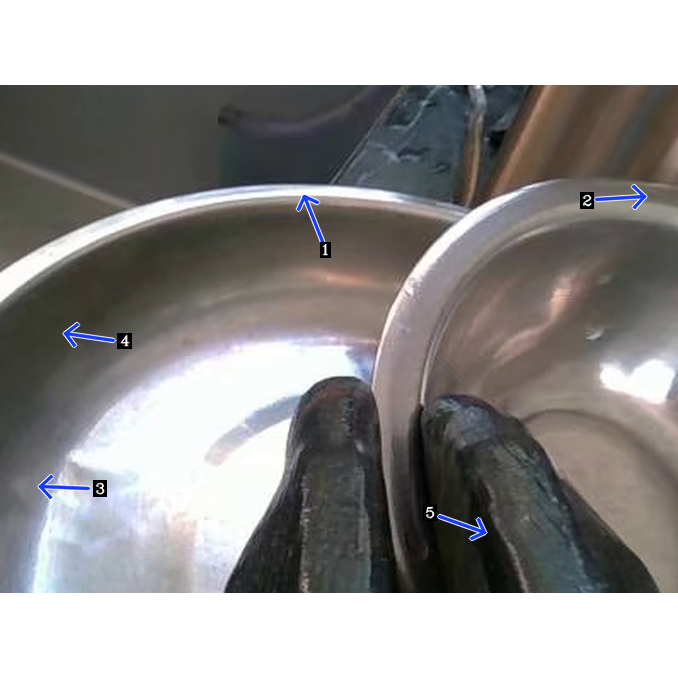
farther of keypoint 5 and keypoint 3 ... keypoint 3
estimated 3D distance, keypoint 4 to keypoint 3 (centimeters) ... 3.3
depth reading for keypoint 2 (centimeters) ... 14.7
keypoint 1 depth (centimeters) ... 17.8
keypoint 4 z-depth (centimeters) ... 14.2
